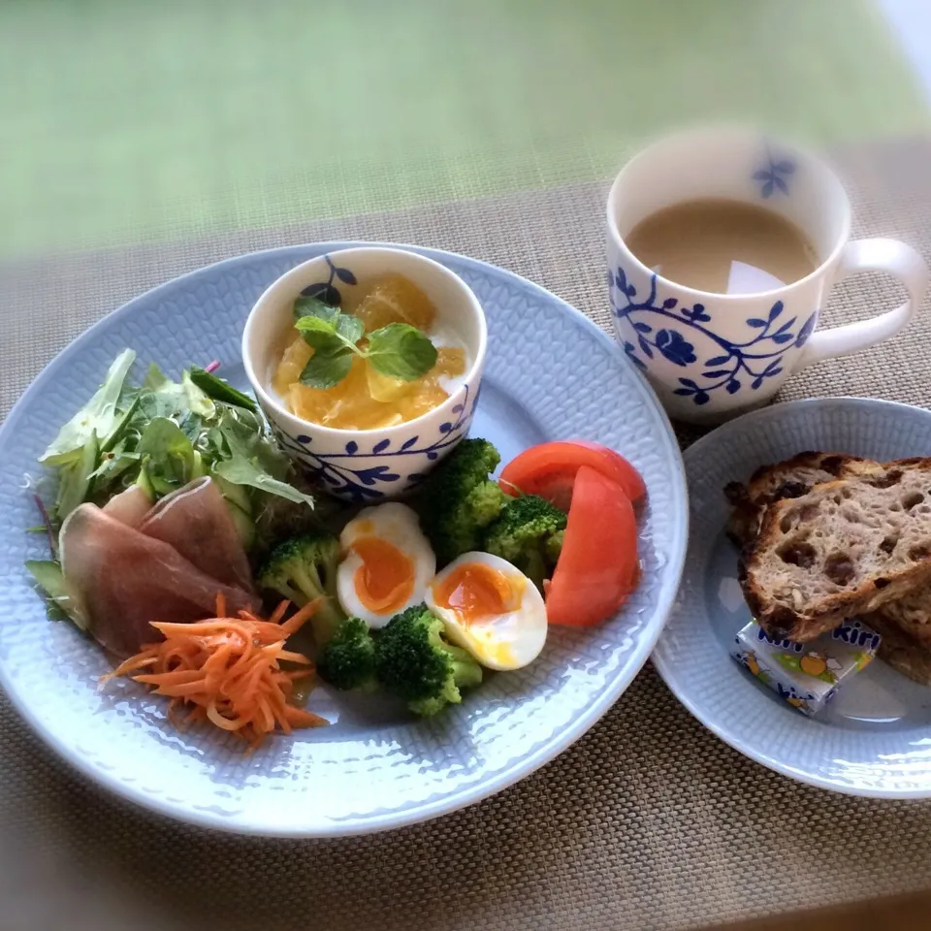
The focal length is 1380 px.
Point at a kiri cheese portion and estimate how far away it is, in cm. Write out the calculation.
Position in the image: (806, 662)
Edges: (734, 658), (872, 658)
Apparent span = 872 − 734 = 138 px
Real span ≈ 4.8 cm
Depth = focal length × real span / apparent span = 1380 × 4.8 / 138 = 48.0 cm
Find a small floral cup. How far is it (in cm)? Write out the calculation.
Position in the image: (365, 448)
Edges: (347, 250), (382, 498)
Apparent span = √((382 − 347)² + (498 − 250)²) = 250 px
Real span ≈ 9.0 cm
Depth = focal length × real span / apparent span = 1380 × 9.0 / 250 = 49.7 cm
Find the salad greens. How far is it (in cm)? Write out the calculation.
Position in the image: (169, 442)
Edges: (54, 438), (289, 460)
Apparent span = √((289 − 54)² + (460 − 438)²) = 236 px
Real span ≈ 8.7 cm
Depth = focal length × real span / apparent span = 1380 × 8.7 / 236 = 50.9 cm
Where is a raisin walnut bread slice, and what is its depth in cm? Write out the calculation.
Position in the image: (783, 487)
Edges: (728, 522), (868, 460)
Apparent span = √((868 − 728)² + (522 − 460)²) = 153 px
Real span ≈ 5.7 cm
Depth = focal length × real span / apparent span = 1380 × 5.7 / 153 = 51.4 cm
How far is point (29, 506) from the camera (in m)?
0.511
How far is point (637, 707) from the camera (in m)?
0.495
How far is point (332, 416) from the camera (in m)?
0.482
